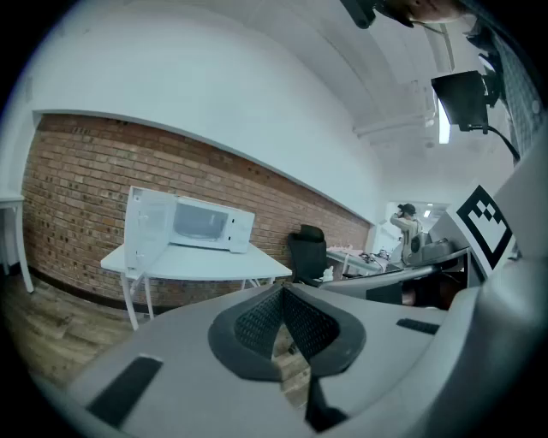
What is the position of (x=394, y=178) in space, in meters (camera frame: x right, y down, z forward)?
(2.961, -1.029, 2.577)

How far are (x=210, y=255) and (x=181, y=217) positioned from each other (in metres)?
0.265

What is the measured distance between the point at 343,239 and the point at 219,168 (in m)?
2.114

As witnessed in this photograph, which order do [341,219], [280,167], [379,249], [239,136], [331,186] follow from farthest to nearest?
[379,249] → [341,219] → [331,186] → [280,167] → [239,136]

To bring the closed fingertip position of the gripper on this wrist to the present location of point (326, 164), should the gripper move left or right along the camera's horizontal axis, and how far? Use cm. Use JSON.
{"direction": "right", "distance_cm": 57.5}

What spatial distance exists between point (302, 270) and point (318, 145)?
137.7 centimetres

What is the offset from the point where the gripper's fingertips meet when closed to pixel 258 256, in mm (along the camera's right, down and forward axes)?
(-136, 190, 699)

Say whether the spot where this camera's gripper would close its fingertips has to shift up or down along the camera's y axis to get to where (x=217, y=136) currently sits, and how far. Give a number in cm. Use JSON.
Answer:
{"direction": "up", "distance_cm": 64.3}

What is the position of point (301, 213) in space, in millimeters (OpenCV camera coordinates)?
(274, -59, 1480)

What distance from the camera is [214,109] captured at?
733mm

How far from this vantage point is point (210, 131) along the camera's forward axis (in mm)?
754

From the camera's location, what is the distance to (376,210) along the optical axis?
8.636 ft

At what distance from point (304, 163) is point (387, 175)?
3024 millimetres

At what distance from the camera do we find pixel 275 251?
4.369 ft

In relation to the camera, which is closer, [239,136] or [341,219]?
[239,136]

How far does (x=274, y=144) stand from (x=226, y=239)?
0.880 meters

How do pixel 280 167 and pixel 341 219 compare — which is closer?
pixel 280 167

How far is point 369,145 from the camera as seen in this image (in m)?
2.205

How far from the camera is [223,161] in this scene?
958 millimetres

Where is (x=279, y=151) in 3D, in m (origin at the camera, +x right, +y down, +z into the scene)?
(0.013, -0.595, 1.077)

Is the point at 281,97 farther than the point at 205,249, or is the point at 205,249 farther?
the point at 281,97

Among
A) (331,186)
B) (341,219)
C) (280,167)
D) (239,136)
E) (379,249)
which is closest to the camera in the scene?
(239,136)

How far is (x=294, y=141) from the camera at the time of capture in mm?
1149

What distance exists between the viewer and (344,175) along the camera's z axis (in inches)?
66.53

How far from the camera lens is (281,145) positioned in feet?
3.539

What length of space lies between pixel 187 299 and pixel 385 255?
2.496 m

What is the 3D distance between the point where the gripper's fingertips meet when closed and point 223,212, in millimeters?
685
